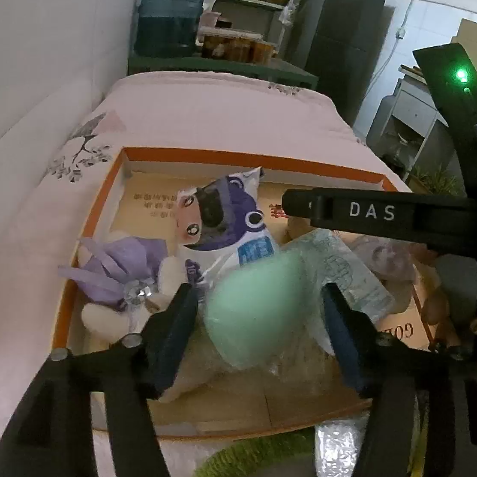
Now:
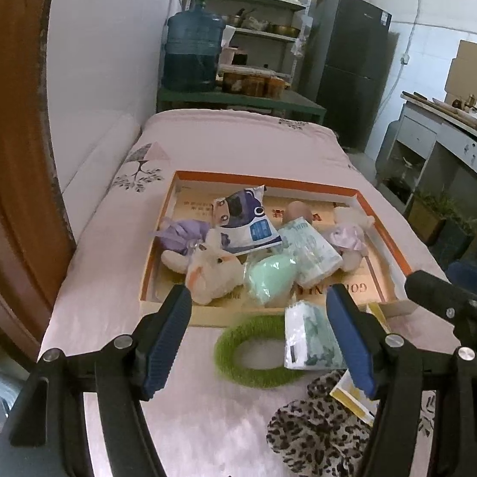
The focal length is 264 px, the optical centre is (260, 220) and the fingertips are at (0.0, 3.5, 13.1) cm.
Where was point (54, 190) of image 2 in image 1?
out of view
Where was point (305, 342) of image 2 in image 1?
out of view
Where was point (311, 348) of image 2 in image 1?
out of view
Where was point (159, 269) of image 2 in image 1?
[82, 334]
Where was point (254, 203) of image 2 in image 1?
[244, 203]
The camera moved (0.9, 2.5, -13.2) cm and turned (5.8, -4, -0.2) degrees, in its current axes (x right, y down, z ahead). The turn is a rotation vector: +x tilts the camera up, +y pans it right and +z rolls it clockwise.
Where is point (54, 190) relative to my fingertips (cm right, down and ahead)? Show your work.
In image 1: out of view, so can't triangulate
Depth by eye ≈ 20.3 cm
Right of the camera ≈ -20.7 cm
Down from the camera ≈ -3.0 cm
From the fingertips = (right, down, depth) - fingertips = (-20.7, -3.0, 20.3) - (0.0, 3.5, 13.1) = (-20.7, -6.5, 7.2) cm
Would the fingertips close on that exact spot? no
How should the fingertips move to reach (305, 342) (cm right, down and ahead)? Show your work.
In image 1: out of view, so can't triangulate
Depth by eye ≈ 17.3 cm
Right of the camera ≈ 3.2 cm
Down from the camera ≈ 8.8 cm
From the fingertips = (right, down, depth) - fingertips = (3.2, 8.8, 17.3) - (0.0, 3.5, 13.1) = (3.2, 5.3, 4.2) cm
Would the fingertips close on that exact spot? no
